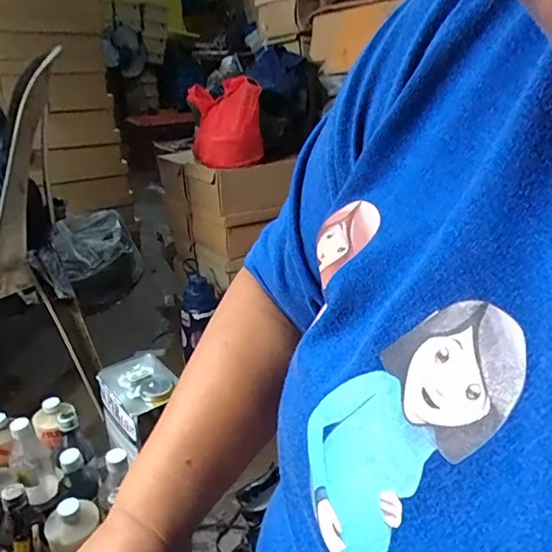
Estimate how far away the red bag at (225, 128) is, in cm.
112.3
